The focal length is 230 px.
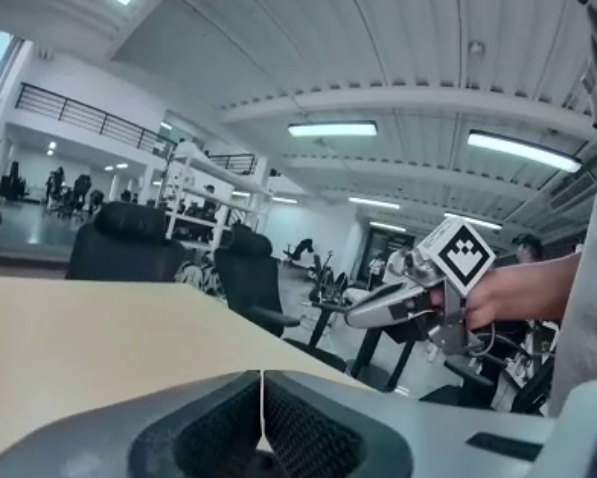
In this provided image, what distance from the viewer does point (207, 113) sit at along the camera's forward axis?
3281 millimetres

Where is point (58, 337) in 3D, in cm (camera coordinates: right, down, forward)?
(-43.2, 17.5, 25.9)

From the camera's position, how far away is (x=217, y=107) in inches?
127.76

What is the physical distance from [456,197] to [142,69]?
18.252ft

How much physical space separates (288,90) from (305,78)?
13.42 inches

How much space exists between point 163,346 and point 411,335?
45.5 cm

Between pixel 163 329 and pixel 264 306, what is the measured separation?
901 mm

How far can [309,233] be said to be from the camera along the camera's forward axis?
4.890 meters

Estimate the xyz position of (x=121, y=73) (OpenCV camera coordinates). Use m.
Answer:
(-2.084, -2.149, 2.025)

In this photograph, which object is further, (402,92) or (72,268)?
(402,92)

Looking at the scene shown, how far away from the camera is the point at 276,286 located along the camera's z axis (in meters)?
1.493

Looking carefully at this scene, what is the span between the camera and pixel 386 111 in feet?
8.477

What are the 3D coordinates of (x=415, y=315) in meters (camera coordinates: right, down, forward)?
(0.143, 0.090, 0.261)

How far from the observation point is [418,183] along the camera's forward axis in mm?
4132

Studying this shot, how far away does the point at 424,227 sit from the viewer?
464.0 cm

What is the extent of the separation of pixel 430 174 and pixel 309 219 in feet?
7.902

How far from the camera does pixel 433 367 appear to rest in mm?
2635

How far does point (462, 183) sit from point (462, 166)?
33.1 centimetres

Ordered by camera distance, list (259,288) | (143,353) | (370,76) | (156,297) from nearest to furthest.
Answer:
(143,353), (156,297), (259,288), (370,76)

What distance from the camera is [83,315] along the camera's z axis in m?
0.355

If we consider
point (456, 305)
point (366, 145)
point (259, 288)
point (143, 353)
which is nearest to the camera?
point (456, 305)

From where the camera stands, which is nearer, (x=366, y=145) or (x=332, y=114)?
(x=332, y=114)

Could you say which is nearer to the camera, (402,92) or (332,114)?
(402,92)
